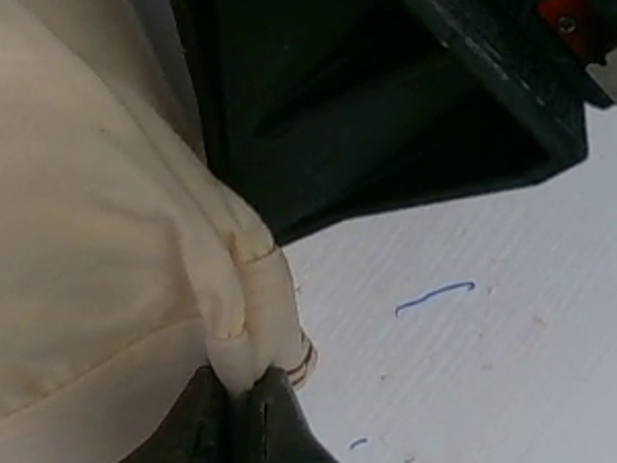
Please report the distance between the lens and the point at x=263, y=23.
Answer: 12 cm
Depth to the point at x=607, y=156, please.
Answer: 22 cm
Given the point at x=87, y=318 and the point at x=400, y=162, return the one closer to the camera.
Answer: The point at x=400, y=162
Tell which is farther away: the point at x=511, y=312 or the point at x=499, y=31.
Answer: The point at x=511, y=312
How far is the point at x=511, y=312 from the point at x=87, y=318?
Answer: 12 cm
Estimate depth: the point at x=394, y=404.
Answer: 21 cm
